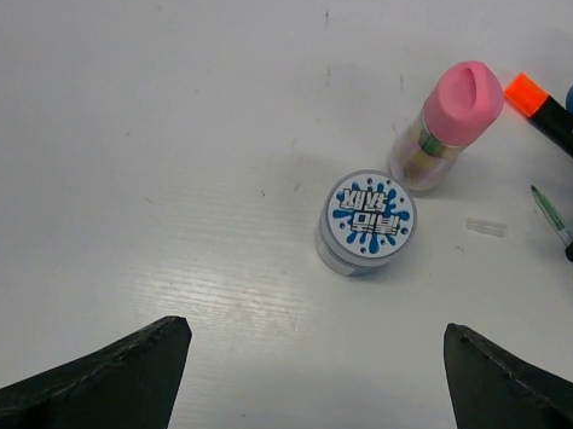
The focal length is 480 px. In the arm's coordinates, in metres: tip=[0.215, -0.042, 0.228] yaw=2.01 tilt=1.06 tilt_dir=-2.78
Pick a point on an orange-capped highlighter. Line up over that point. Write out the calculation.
Orange-capped highlighter: at (524, 94)
Spot straight below the gripper: (287, 348)
Gap right in the picture: about 0.196 m
Gap up in the picture: about 0.218 m
Picture right, in the arm's axes = (cos(yaw), sin(yaw)) = (cos(2.01), sin(2.01)) = (-0.425, 0.905)
Picture up, in the arm's axes = (-sin(yaw), cos(yaw)) = (-0.905, -0.425)
Move = gap right * picture right + gap up * picture up = 0.196 * (-0.425, 0.905) + 0.218 * (-0.905, -0.425) = (-0.281, 0.085) m
Target = tip + move = (0.215, -0.042) + (-0.281, 0.085) = (-0.066, 0.043) m
Distance to move = sqrt((-0.281)^2 + 0.085^2) = 0.294 m
Lined up to begin with (within 0.02 m)? 0.294 >= 0.02, so no
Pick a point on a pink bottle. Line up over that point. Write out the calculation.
Pink bottle: at (466, 103)
Spot straight below the gripper: (287, 348)
Gap right in the picture: about 0.095 m
Gap up in the picture: about 0.139 m
Picture right, in the arm's axes = (cos(yaw), sin(yaw)) = (cos(2.01), sin(2.01)) = (-0.425, 0.905)
Picture up, in the arm's axes = (-sin(yaw), cos(yaw)) = (-0.905, -0.425)
Move = gap right * picture right + gap up * picture up = 0.095 * (-0.425, 0.905) + 0.139 * (-0.905, -0.425) = (-0.166, 0.027) m
Target = tip + move = (0.215, -0.042) + (-0.166, 0.027) = (0.049, -0.015) m
Distance to move = sqrt((-0.166)^2 + 0.027^2) = 0.168 m
Lined up to begin with (within 0.02 m)? 0.168 >= 0.02, so no
